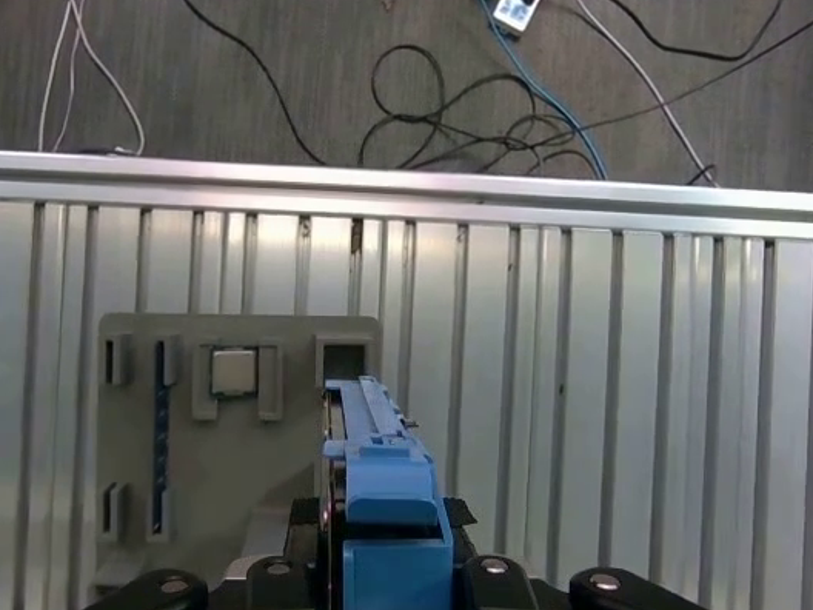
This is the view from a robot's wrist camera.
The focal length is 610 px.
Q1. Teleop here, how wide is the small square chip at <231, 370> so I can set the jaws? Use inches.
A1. 1.3 inches

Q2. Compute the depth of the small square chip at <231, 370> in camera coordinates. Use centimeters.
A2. 44.0 centimeters

